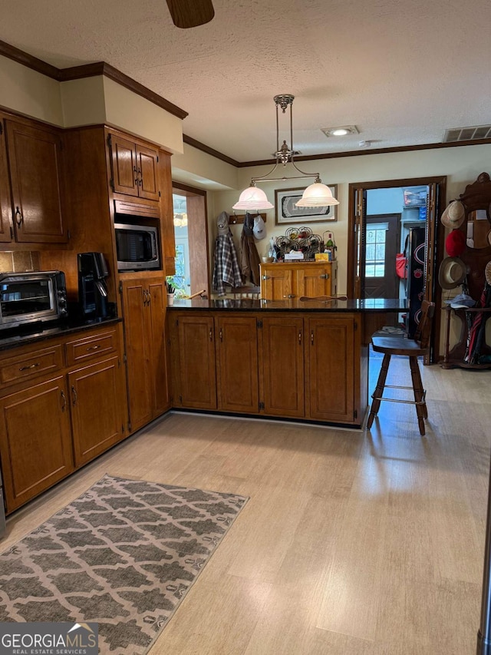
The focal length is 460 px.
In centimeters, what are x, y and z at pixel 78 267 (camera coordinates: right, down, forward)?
(-109, -39, 302)

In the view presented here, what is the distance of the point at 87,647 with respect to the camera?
1597 millimetres

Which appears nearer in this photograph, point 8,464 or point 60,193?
point 8,464

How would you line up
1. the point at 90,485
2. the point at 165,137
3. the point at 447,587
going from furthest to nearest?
the point at 165,137, the point at 90,485, the point at 447,587

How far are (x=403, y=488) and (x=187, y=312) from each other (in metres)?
2.06

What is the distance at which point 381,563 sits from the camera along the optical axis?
6.52 feet

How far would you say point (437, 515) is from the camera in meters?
2.33

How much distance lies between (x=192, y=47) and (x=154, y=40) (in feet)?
0.72

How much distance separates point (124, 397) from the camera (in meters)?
3.27

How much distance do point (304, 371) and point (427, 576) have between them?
175cm

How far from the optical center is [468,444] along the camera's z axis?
3.16 metres

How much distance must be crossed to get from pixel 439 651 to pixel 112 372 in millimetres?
2344

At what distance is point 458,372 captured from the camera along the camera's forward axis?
16.5 ft

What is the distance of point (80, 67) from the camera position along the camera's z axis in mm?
2871

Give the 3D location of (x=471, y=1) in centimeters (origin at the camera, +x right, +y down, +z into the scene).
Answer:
(110, -158, 224)

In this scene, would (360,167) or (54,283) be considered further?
(360,167)

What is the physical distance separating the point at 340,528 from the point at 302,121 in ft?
11.4

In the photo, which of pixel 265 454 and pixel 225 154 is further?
pixel 225 154

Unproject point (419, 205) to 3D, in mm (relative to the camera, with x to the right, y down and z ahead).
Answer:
(2560, -1797, 6797)

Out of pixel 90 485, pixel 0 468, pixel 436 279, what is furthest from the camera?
pixel 436 279

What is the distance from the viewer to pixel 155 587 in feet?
6.16

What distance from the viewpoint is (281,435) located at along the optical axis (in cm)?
343

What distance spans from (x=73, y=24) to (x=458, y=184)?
436 centimetres
